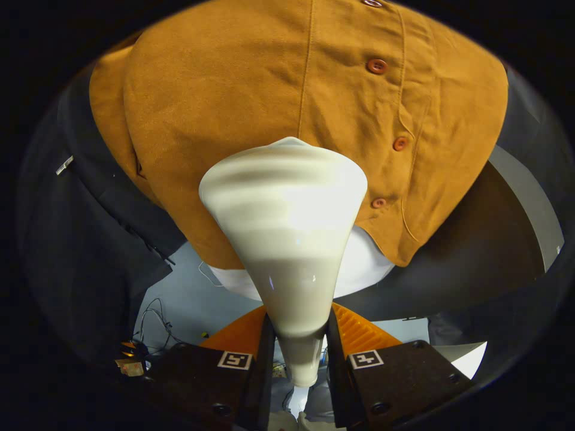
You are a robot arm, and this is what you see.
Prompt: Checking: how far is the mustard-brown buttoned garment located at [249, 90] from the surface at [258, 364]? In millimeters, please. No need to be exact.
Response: 175 mm

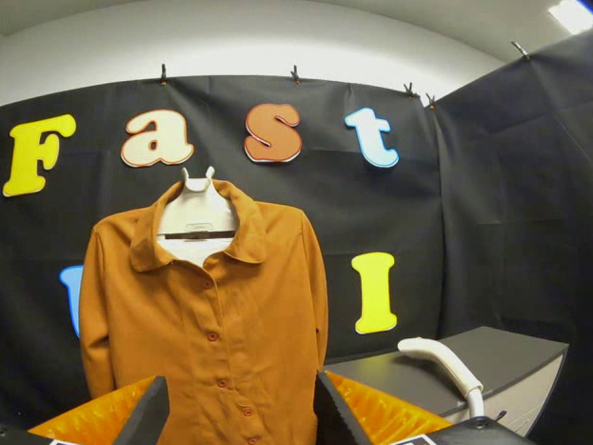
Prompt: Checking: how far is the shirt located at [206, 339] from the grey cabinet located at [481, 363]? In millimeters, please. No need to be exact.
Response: 552 mm

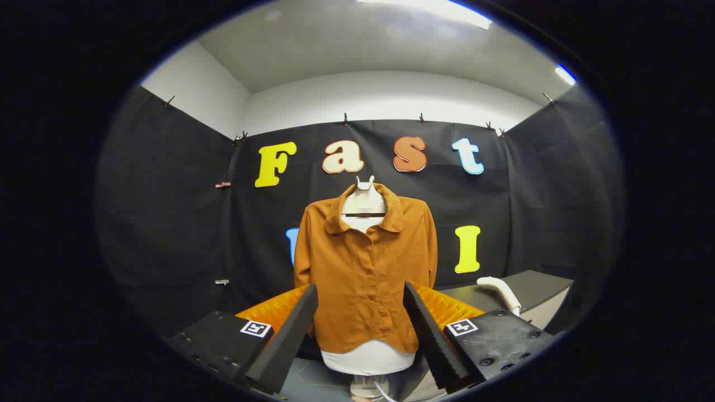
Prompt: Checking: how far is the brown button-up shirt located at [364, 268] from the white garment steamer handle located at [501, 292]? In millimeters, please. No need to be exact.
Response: 472 mm

